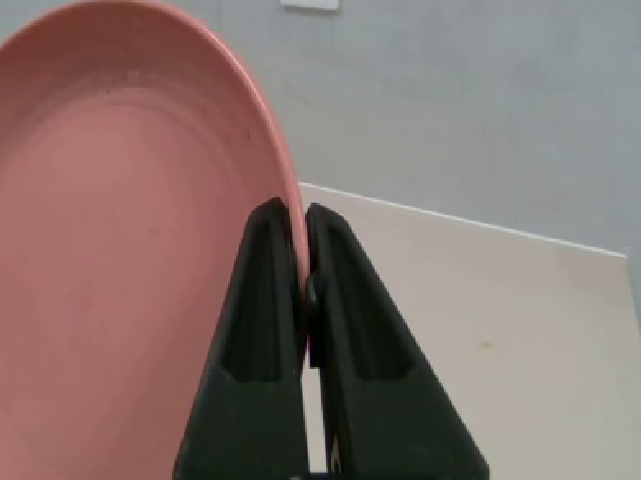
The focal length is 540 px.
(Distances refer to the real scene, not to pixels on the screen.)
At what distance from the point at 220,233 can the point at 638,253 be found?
73.6cm

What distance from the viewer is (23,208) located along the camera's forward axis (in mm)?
173

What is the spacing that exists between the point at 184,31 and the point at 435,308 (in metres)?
0.516

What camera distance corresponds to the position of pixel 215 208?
0.474ft

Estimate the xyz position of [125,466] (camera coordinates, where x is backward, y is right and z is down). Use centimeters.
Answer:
(-14.6, -5.6, 6.5)

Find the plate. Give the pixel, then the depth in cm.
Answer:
[68, 267], 16.6 cm

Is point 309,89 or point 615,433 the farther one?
point 309,89

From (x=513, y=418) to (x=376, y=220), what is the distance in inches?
13.33

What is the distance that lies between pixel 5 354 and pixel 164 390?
69mm

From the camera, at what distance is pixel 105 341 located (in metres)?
0.158

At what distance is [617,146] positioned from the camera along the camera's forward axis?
66.9 cm

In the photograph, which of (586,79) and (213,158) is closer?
(213,158)

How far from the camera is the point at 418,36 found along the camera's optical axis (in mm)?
672

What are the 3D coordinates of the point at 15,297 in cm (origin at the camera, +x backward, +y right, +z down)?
(-17.2, -10.6, 2.0)

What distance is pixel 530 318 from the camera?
61.1cm

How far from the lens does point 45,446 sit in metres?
0.159

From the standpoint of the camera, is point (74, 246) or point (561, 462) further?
point (561, 462)

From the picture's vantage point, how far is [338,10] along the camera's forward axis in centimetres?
68.7
